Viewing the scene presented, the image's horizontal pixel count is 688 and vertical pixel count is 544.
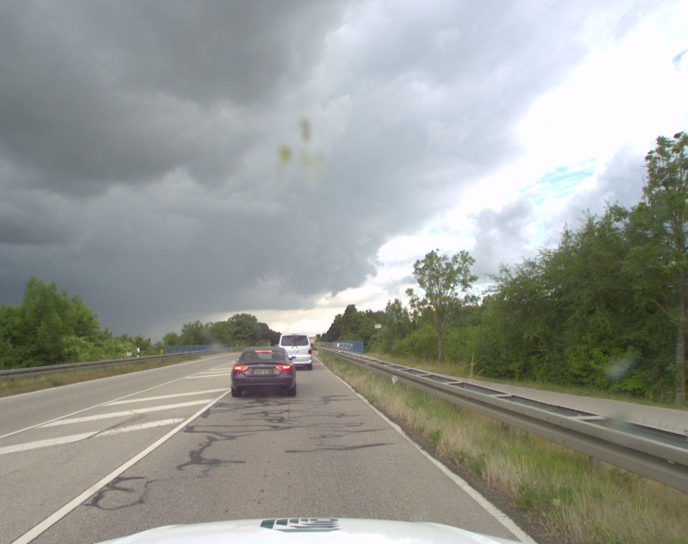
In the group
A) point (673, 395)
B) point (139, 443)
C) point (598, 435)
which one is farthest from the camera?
point (673, 395)

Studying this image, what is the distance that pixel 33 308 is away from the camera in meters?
22.6

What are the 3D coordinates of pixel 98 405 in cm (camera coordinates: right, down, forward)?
(-629, 331, 1111)

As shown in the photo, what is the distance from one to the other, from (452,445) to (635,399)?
8.20 m

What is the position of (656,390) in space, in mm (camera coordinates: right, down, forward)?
(7799, 3047, 12659)

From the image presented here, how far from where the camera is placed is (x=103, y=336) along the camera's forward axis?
32654 mm

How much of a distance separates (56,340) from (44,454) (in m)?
20.9

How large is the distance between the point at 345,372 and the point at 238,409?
8.84 metres

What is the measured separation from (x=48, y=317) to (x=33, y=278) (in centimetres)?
240

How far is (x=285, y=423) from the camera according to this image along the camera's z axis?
851 centimetres

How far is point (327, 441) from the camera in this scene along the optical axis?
22.9ft

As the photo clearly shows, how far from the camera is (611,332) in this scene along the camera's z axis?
1388 cm

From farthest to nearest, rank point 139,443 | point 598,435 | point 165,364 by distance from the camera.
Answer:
point 165,364 > point 139,443 > point 598,435

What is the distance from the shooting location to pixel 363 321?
79400 millimetres

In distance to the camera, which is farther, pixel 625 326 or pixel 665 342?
pixel 625 326

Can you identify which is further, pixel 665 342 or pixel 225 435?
pixel 665 342

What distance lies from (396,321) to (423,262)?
1277 cm

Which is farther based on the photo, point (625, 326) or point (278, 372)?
point (625, 326)

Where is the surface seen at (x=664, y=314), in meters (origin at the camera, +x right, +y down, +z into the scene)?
(7.67, 1.10, 12.41)

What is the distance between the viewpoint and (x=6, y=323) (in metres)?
22.8

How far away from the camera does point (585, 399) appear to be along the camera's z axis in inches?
459

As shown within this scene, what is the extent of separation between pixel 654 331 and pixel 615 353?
117 centimetres

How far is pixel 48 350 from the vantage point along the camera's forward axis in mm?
22847
